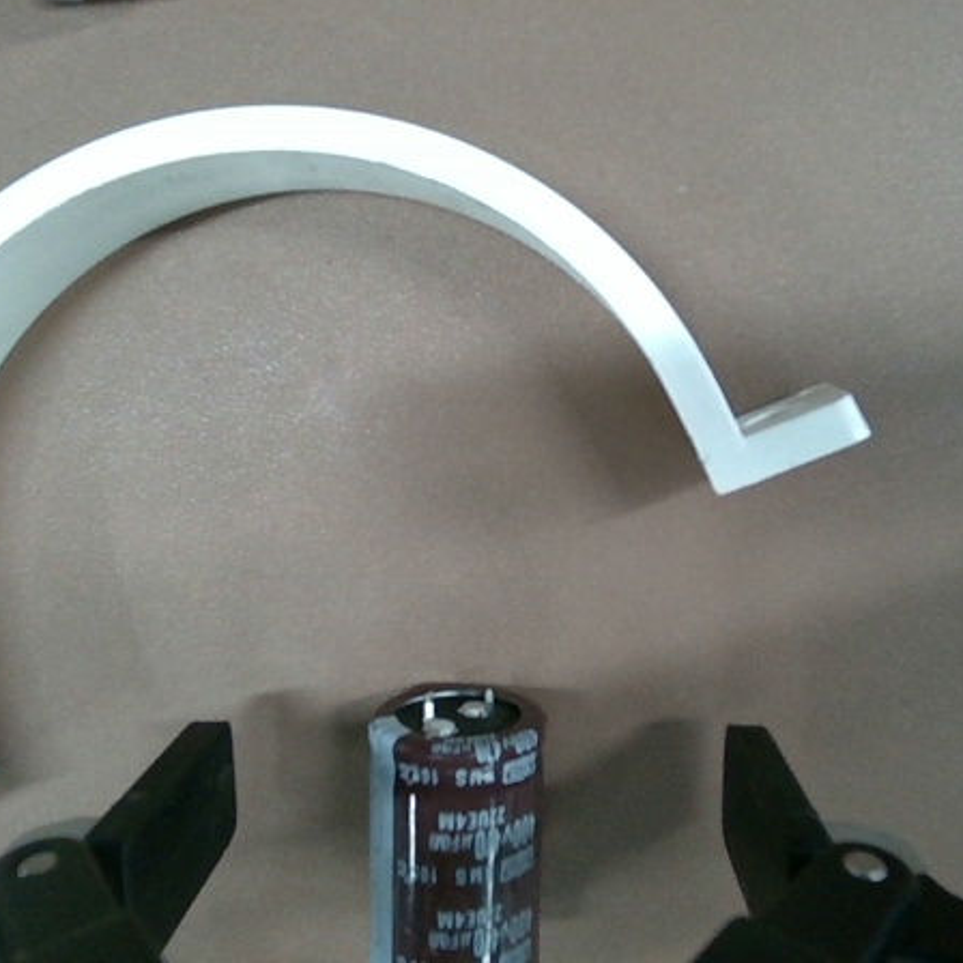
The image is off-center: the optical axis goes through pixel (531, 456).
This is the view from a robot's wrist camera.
Question: how far away is the upright electrolytic capacitor from the gripper's fingertips in x, y and z? use metres and camera axes x right, y forward, z up, measuring from the fingertips.
Answer: -0.001, -0.034, 0.004

Question: Estimate the position of the white curved clip with respect to the gripper's fingertips: three numbers x, y, z in metres, camera axes x right, y forward, z up.
Answer: -0.034, -0.026, 0.110

